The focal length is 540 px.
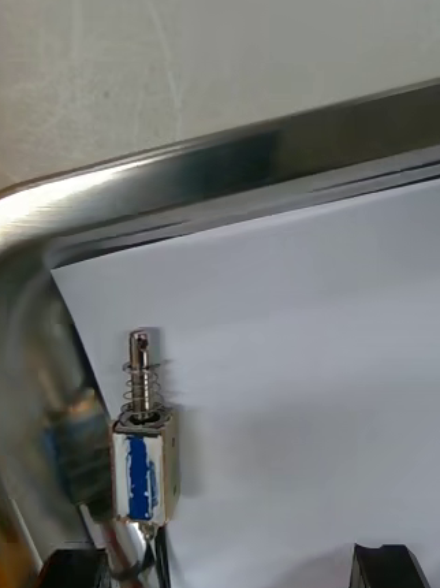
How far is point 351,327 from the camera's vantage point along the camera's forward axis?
14.4cm

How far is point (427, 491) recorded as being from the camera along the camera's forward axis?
0.516 feet

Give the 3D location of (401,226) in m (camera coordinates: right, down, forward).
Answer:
(0.046, -0.017, 0.137)

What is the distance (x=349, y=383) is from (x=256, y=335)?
30 mm

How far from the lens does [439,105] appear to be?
102 mm

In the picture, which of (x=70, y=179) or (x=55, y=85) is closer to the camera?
(x=70, y=179)

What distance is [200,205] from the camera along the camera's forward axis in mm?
109

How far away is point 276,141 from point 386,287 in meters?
0.06

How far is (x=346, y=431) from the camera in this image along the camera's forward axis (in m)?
0.15

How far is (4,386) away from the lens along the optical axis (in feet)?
0.42

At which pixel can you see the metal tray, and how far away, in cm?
(2,297), 12.3 cm

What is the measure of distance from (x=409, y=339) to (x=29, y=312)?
0.327ft

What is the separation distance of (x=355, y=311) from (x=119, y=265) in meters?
0.06

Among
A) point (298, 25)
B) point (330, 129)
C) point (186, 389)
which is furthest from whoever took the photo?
point (186, 389)

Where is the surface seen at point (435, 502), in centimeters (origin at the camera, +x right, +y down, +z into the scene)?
(6.5, 6.3, 15.8)

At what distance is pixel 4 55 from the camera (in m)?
0.13

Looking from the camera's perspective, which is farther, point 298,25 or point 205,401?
point 205,401

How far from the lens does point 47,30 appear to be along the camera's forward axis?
128mm
